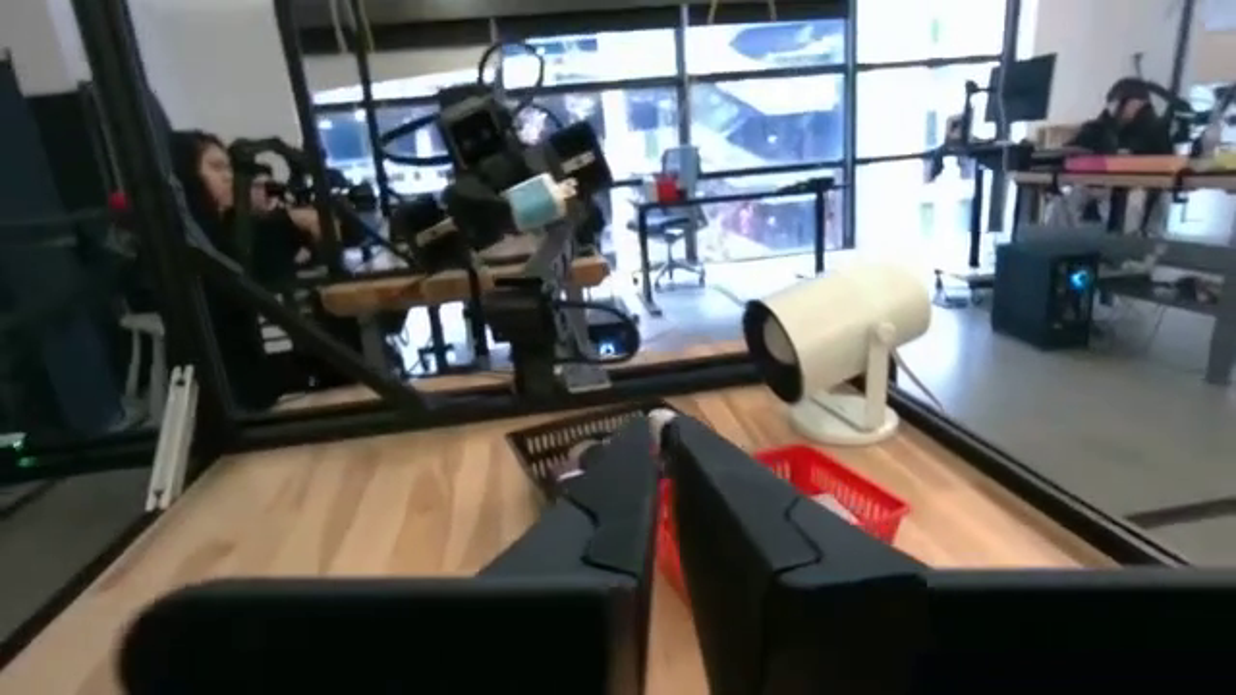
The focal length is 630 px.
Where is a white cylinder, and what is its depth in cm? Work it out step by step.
Position in the image: (808, 327)
Opposite edges: (755, 360), (926, 290)
Apparent size = sqrt((926 - 755)**2 + (360 - 290)**2) = 185 px
True size ~ 17.2 cm
Depth = focal length * true size / apparent size = 630 * 17.2 / 185 = 58.6 cm
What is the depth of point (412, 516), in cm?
54.0
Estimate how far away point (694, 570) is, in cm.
8.9
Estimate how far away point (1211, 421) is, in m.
2.182
